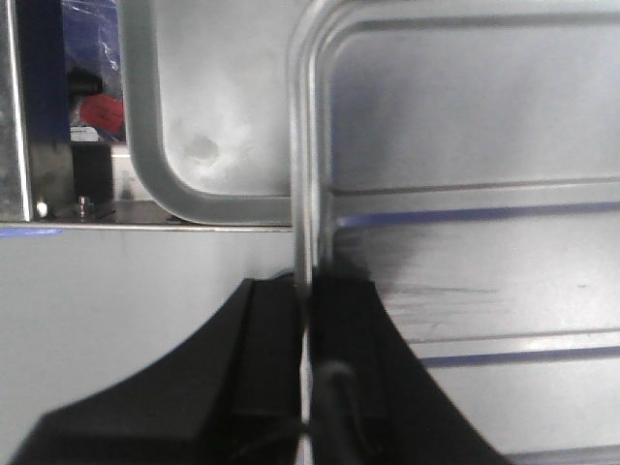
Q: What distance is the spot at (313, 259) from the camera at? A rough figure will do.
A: 5 inches.
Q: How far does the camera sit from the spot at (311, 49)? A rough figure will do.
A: 5 inches.
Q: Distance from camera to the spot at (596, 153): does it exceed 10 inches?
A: No.
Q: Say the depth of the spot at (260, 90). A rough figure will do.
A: 9 inches.
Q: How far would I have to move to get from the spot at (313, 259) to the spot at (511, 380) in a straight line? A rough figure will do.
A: 3 inches.
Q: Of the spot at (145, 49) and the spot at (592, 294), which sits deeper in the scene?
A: The spot at (145, 49).
